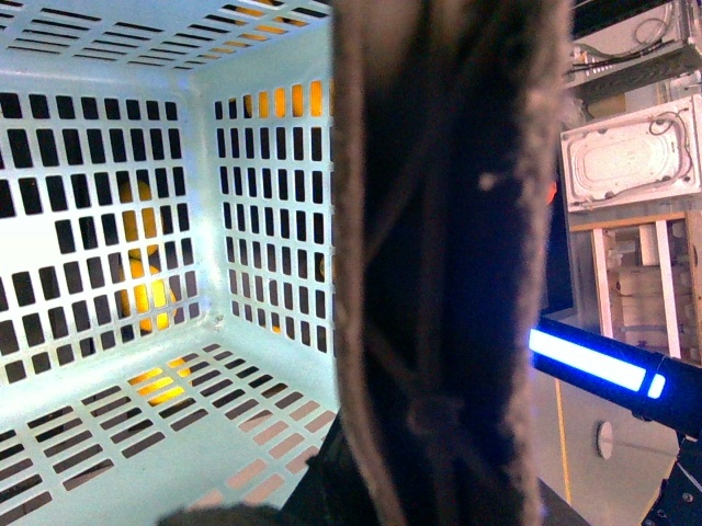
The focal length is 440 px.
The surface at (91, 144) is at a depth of 10.6in.
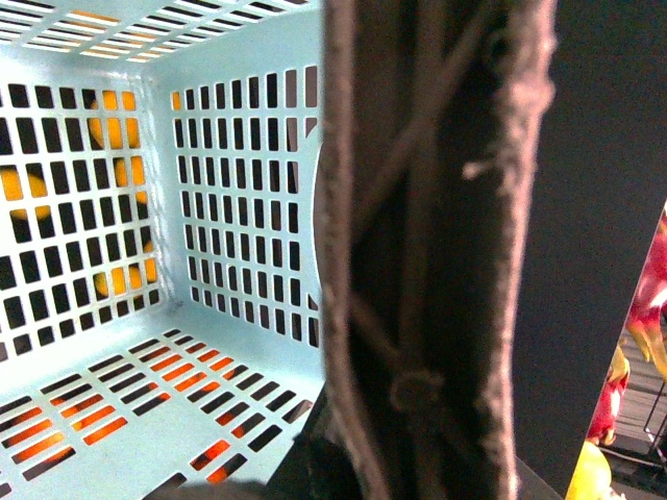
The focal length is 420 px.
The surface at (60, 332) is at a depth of 11.5in.
